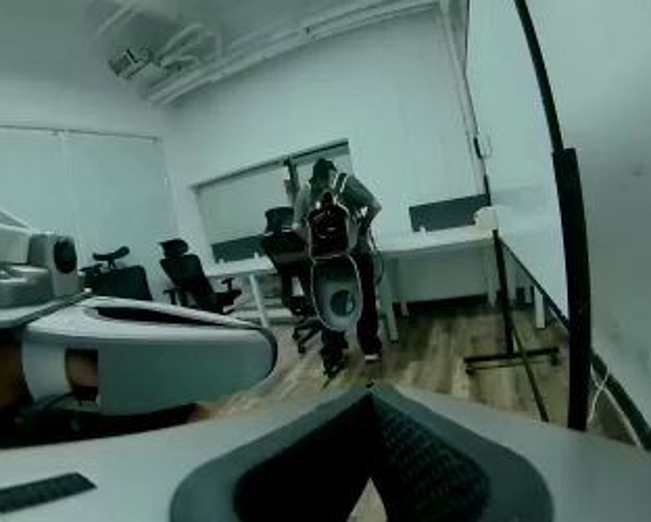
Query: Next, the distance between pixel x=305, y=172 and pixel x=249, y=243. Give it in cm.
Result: Approximately 101.7 cm.
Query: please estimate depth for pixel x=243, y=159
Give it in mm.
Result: I'd estimate 3368 mm.
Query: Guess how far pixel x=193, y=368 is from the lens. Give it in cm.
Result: 12.6 cm from the camera.
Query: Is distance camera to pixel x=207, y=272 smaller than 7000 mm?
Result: Yes
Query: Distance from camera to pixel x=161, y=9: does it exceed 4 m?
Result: No
